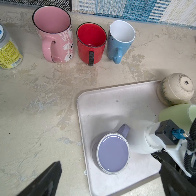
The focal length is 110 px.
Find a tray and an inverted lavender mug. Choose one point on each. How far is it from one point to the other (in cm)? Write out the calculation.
Tray: pixel (112, 101), depth ≈ 35.7 cm
Inverted lavender mug: pixel (112, 153), depth ≈ 22.8 cm
Gap in the image plane ≈ 9.3 cm
Depth gap = 35.7 - 22.8 = 12.9 cm
Straight-line distance = √(gap in the image plane² + depth gap²) = √(9.3² + 12.9²) = 15.9 cm
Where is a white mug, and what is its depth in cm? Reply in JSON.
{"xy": [138, 140], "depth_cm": 24.6}
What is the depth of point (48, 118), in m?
0.301
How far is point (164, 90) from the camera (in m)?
0.359
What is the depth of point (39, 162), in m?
0.266
